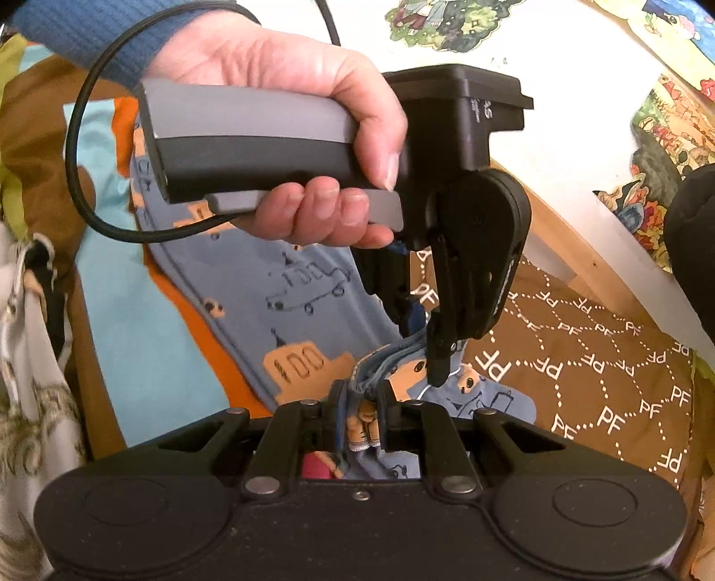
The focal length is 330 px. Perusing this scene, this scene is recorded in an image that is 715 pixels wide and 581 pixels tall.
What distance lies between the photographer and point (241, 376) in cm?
17.6

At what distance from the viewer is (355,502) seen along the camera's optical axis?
5.2cm

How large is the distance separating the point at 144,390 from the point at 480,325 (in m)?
0.165

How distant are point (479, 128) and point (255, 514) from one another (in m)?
0.151

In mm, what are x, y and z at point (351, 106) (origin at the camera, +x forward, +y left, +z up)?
(111, 4, 78)

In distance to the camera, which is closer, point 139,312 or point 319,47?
point 319,47

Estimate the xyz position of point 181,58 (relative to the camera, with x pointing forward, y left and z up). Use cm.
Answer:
(8.9, 7.1, 9.9)

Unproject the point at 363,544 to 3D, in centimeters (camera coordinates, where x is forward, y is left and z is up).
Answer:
(4.2, 0.0, -3.6)

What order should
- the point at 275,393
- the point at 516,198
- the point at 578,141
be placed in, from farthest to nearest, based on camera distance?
the point at 578,141 > the point at 275,393 > the point at 516,198

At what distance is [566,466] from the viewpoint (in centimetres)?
5.4

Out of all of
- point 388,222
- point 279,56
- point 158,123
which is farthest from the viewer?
point 388,222

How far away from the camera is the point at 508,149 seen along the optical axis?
1.792 ft

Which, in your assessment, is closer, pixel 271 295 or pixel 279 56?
pixel 279 56

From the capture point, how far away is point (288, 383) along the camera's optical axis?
7.57 inches

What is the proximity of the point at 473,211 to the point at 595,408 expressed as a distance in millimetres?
285

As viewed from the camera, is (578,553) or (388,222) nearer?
(578,553)

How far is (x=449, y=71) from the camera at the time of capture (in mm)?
106

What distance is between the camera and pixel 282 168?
105 millimetres

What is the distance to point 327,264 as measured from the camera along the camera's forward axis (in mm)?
302

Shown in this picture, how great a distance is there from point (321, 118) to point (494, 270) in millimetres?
100

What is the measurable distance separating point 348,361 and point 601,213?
1.854ft

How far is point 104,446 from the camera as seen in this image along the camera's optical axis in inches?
3.57

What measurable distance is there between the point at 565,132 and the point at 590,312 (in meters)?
0.344
